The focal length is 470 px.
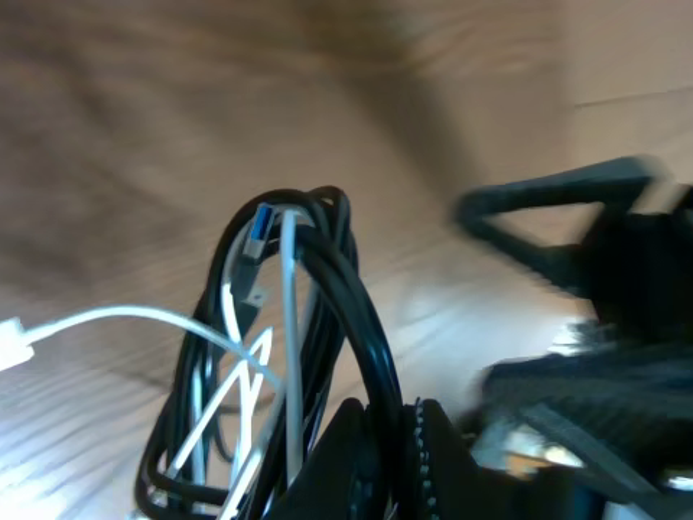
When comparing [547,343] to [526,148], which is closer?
[526,148]

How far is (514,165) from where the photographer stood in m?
0.634

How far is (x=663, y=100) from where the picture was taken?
0.718 meters

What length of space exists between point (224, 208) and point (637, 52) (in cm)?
76.1

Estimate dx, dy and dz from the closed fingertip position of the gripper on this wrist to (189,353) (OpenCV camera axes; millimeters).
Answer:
(-63, -1, 77)

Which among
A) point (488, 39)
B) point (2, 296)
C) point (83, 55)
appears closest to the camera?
point (2, 296)

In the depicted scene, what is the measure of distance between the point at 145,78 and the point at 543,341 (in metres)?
0.685

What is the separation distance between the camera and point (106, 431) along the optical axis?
249 millimetres

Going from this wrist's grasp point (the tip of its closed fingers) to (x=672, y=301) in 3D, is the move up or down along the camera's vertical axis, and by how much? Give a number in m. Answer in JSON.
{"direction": "up", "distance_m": 0.020}

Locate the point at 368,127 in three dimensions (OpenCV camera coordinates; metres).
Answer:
(0.020, -0.112, 0.397)

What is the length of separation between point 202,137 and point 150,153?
33 millimetres

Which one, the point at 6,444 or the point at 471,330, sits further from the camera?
the point at 471,330

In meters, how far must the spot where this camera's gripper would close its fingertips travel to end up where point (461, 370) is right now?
0.463

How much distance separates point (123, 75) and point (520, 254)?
0.710 ft

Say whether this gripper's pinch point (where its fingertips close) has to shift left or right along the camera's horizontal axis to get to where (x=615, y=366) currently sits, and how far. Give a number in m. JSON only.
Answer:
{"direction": "right", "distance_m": 0.058}

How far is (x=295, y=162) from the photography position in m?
0.338

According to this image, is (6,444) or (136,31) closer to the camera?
(6,444)

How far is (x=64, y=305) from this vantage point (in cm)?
23.4

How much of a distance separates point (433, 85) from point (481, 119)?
110 millimetres

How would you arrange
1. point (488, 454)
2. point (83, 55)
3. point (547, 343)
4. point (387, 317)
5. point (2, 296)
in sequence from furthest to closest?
point (547, 343) → point (488, 454) → point (387, 317) → point (83, 55) → point (2, 296)

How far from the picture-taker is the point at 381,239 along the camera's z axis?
1.362 ft

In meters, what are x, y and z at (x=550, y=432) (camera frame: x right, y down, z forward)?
(0.057, 0.048, 0.124)

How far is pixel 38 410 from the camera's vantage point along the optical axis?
0.228 metres

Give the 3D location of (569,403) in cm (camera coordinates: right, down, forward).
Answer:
(6.1, 3.9, 12.2)

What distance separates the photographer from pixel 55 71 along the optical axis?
9.00 inches

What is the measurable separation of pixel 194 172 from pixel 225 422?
0.506 ft

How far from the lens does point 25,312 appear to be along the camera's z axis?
22.3 centimetres
